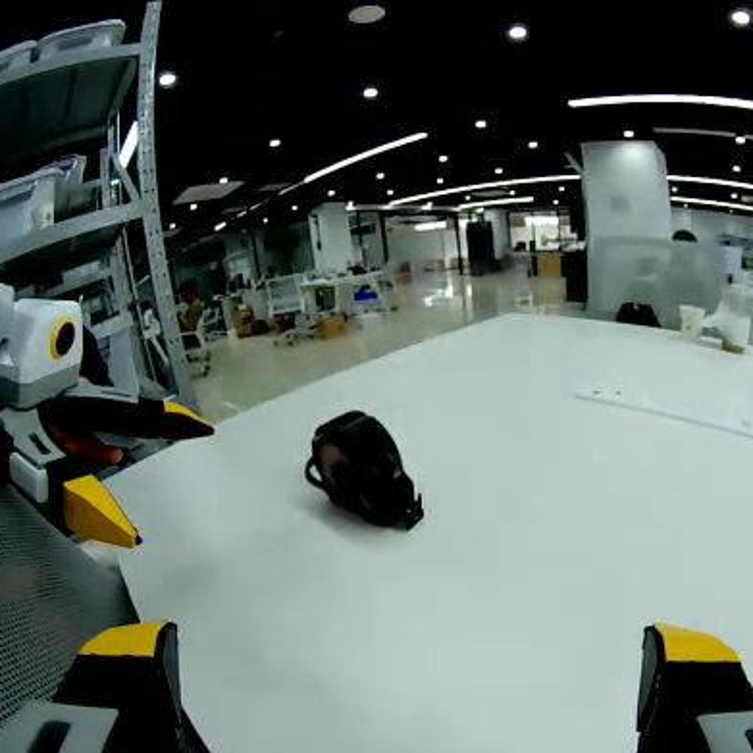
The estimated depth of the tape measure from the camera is 0.327 meters.
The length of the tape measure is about 0.116 meters.
